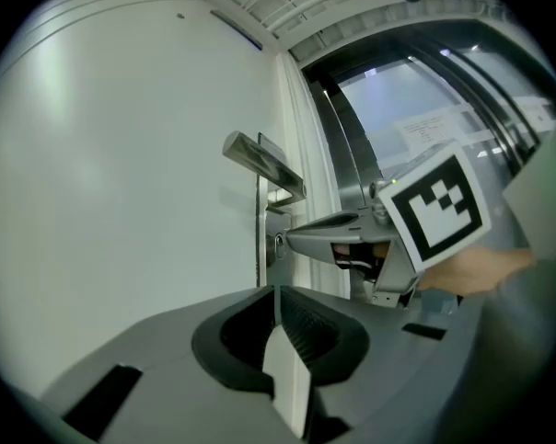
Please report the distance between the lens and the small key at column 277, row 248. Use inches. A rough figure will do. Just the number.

8

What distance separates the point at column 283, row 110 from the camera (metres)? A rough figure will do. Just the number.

0.35

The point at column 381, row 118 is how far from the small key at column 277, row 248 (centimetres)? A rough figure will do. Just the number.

91

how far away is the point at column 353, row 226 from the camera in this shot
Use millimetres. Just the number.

122

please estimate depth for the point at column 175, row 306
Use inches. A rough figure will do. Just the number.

4

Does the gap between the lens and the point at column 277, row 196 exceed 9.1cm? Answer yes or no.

Yes.

